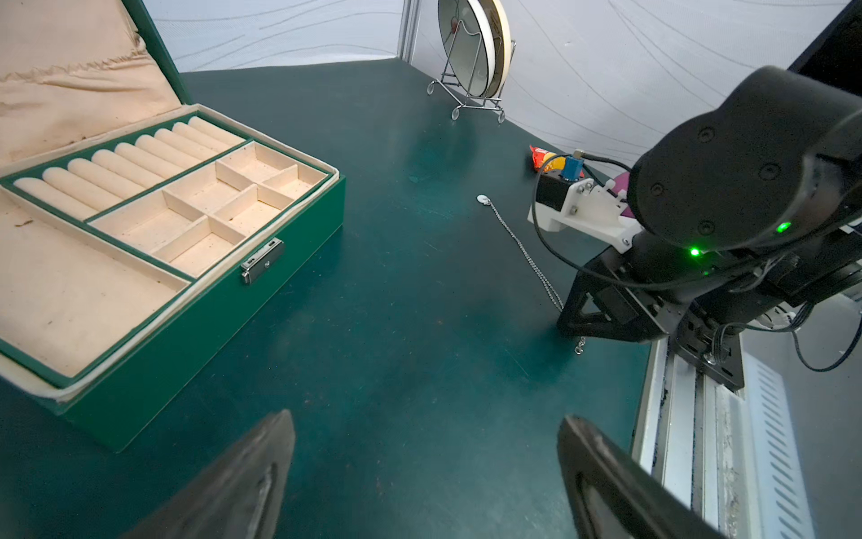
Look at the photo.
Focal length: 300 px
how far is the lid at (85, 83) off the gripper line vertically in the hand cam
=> up 99 millimetres
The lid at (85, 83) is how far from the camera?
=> 236 millimetres
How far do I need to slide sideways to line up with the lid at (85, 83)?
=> left 269 millimetres
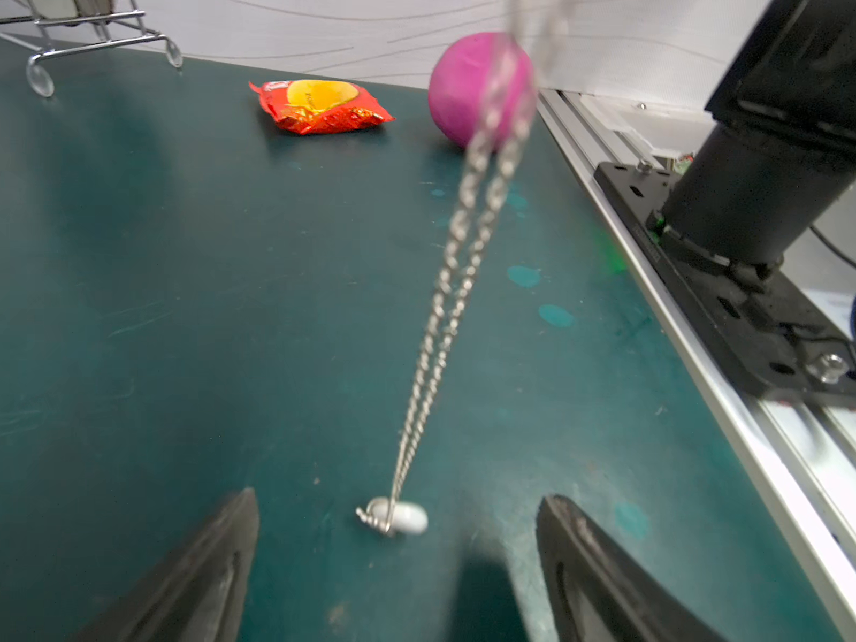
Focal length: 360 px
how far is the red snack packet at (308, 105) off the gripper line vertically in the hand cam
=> up 96 millimetres
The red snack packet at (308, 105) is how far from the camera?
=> 284 millimetres
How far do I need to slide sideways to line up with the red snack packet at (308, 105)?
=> left 71 millimetres
